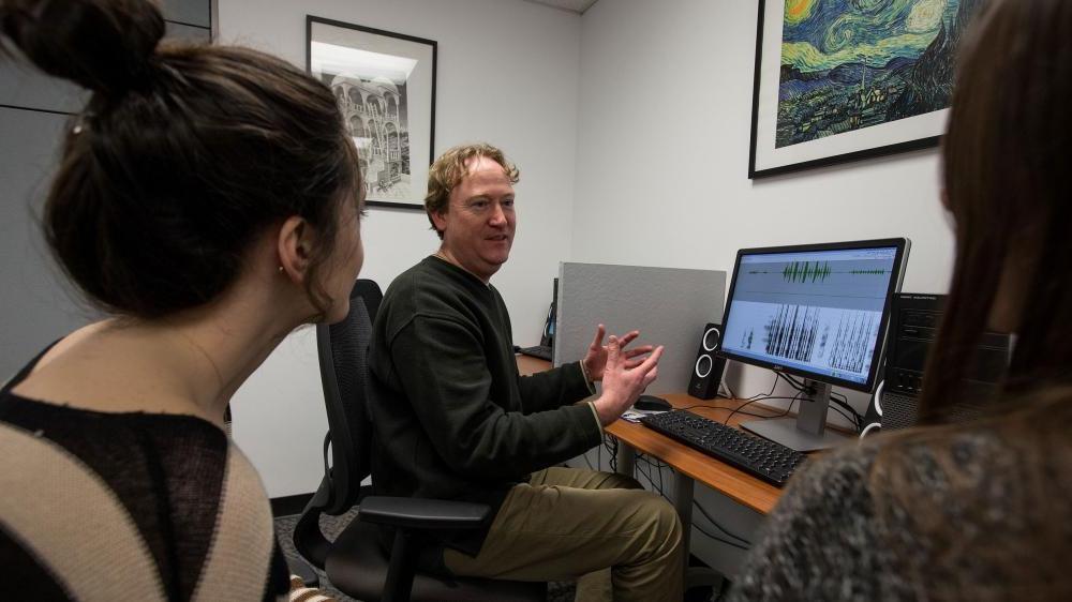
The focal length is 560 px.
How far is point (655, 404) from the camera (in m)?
1.64
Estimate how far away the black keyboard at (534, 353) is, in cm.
255.3
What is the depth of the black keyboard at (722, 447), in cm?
121.2
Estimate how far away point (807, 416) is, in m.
1.40
